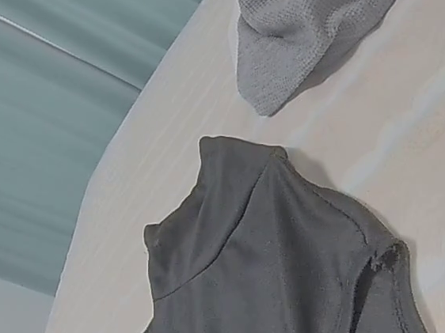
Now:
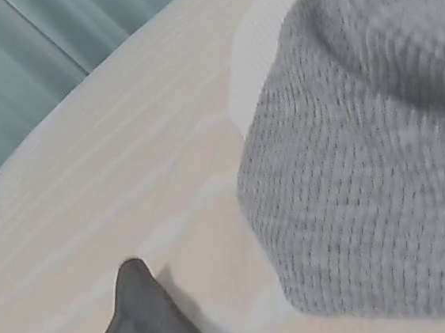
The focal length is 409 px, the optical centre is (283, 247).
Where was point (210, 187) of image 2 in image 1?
[234, 101]
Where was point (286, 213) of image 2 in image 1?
[251, 86]
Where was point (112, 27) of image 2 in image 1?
[151, 47]
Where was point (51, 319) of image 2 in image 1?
[170, 195]
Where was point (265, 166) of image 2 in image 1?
[243, 74]
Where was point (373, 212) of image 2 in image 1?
[270, 71]
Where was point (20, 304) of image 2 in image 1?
[147, 208]
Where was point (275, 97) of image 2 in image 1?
[241, 50]
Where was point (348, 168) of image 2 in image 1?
[262, 62]
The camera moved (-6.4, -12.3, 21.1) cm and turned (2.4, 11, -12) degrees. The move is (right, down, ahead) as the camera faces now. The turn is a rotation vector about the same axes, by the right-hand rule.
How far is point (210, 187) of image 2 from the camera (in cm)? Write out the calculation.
Same point in image 1: (234, 101)
Lens distortion: too large to triangulate
Estimated depth ~ 19.8 cm
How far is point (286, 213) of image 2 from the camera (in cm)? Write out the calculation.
Same point in image 1: (251, 86)
Lens distortion: too large to triangulate
Estimated depth ~ 12.1 cm
